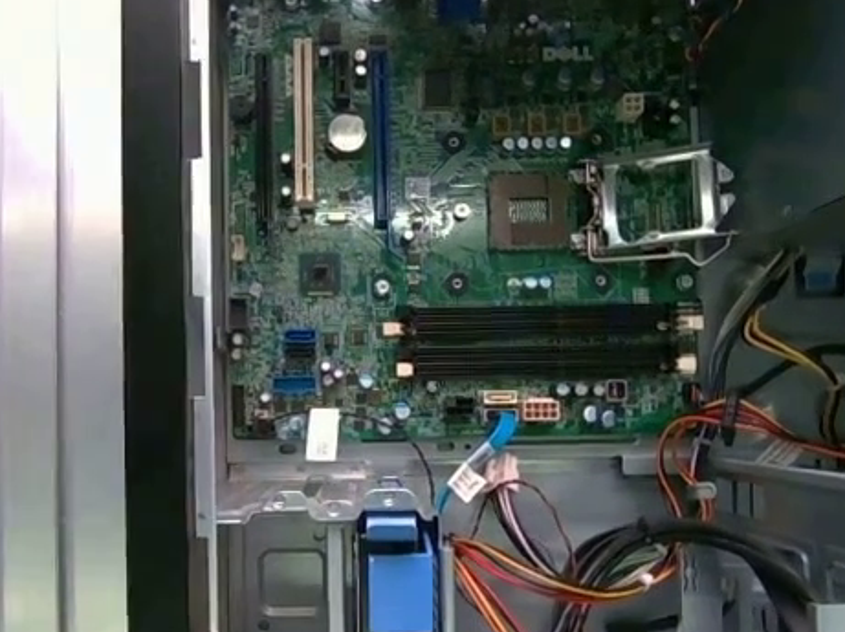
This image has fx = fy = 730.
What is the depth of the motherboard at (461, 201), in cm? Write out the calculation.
True size ≈ 22.6 cm
Edge pixels: (461, 0), (461, 435)
Apparent size = 435 - 0 = 435 px
Distance from the camera = focal length * true size / apparent size = 730 * 22.6 / 435 = 37.9 cm
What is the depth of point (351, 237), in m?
0.380
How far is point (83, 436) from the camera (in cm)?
40.0
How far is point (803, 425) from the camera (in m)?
0.377
